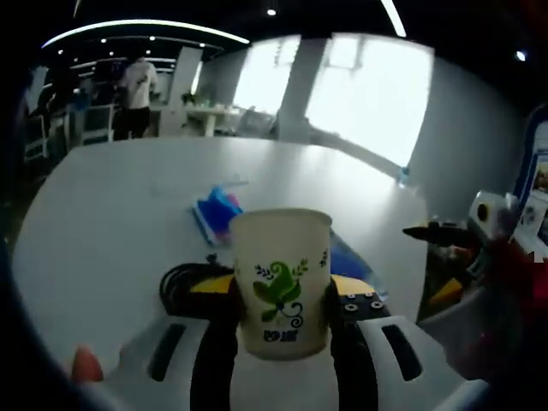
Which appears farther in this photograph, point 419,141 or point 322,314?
point 419,141

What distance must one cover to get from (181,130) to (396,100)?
3.281m

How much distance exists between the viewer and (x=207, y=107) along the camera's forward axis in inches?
114.72

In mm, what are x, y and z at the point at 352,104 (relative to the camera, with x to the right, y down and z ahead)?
(1006, -1367, 2179)

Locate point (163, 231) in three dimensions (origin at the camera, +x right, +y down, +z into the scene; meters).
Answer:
(-0.213, 0.054, 0.275)

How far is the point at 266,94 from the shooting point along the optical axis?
3298mm

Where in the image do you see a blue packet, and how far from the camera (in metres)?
[217, 210], 0.336 metres

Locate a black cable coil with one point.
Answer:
(181, 281)

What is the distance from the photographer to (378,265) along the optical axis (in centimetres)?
35.2

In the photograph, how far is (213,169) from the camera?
577 millimetres

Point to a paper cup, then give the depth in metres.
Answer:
[281, 281], 0.083 metres

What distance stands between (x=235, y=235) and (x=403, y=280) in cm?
41.0

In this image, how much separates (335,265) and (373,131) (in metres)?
2.320

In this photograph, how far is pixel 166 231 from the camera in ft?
0.917

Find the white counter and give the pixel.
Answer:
[120,197]

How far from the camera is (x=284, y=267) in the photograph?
84mm

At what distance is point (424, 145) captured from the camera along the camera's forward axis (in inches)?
62.37

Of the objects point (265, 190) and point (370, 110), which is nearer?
point (265, 190)

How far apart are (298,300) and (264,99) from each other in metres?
3.951

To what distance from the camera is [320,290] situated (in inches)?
3.46

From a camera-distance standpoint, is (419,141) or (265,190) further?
(419,141)
